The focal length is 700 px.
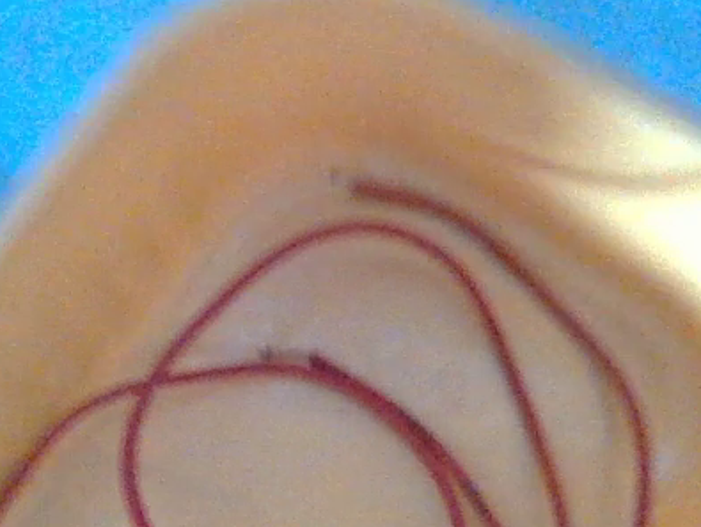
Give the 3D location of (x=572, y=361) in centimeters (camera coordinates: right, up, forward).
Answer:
(5.7, -2.5, 18.2)

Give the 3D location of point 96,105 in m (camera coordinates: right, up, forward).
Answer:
(-0.049, 0.031, 0.135)

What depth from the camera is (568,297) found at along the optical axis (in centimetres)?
18.5

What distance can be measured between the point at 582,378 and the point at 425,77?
8.5cm

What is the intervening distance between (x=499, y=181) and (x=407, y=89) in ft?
0.114

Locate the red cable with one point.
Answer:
[318,368]

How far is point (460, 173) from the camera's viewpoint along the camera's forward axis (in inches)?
7.34

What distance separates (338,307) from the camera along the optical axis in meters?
0.187

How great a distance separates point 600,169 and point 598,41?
0.077m

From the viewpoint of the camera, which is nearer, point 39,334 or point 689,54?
point 39,334

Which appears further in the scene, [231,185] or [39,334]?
[231,185]

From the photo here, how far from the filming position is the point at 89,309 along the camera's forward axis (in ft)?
0.525

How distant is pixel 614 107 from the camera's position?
5.45 inches

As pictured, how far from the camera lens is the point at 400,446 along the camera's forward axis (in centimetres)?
17.7

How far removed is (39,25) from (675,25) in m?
0.191

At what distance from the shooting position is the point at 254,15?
14.5 centimetres

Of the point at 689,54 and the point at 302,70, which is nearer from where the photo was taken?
the point at 302,70

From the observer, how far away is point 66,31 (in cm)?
21.5

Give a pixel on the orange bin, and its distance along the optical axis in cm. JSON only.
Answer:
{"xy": [265, 114], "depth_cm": 17.1}
